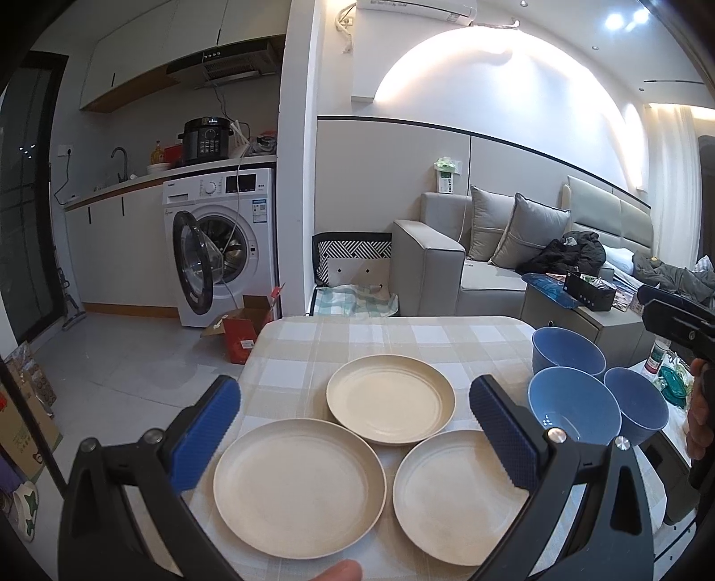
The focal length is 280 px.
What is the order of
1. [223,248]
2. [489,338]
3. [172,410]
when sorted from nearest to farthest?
1. [489,338]
2. [172,410]
3. [223,248]

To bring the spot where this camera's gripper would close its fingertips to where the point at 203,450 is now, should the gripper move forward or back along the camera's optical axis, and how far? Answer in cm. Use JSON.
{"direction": "back", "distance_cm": 6.0}

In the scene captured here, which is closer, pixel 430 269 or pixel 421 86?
pixel 430 269

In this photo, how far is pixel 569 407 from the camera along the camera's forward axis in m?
0.309

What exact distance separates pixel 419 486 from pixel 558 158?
2.491 meters

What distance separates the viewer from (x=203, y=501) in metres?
0.217

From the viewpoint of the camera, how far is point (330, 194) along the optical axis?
1.689 metres

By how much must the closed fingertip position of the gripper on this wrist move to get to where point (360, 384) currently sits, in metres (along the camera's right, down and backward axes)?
(0.009, 0.113, -0.318)

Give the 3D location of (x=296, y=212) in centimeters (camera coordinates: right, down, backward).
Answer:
(-27.4, -39.2, -121.9)

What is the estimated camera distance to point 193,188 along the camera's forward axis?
1.078 metres

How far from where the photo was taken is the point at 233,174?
3.550 feet

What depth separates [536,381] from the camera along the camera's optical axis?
12.65 inches

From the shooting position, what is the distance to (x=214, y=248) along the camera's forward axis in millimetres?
1043

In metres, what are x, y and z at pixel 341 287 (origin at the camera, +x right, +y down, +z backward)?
(-0.093, -0.065, -1.815)

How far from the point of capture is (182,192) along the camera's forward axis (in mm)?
1078

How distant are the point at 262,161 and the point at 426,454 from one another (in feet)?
4.210

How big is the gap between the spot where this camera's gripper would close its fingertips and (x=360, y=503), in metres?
0.231

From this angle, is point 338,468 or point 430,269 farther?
point 430,269

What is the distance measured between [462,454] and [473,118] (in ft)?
6.665

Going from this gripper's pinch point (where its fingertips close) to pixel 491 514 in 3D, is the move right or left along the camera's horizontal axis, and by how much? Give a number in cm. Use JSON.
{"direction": "right", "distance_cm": 15.7}

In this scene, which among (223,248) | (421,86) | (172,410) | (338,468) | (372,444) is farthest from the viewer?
(421,86)

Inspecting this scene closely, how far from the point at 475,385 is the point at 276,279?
4.355ft

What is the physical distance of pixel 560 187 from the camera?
1649 mm

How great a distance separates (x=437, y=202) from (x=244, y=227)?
1.155 metres

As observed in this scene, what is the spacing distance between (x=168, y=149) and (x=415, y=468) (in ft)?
6.980

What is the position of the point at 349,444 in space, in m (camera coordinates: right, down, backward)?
(-0.008, 0.188, -0.313)

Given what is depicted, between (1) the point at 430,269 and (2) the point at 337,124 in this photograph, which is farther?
(2) the point at 337,124
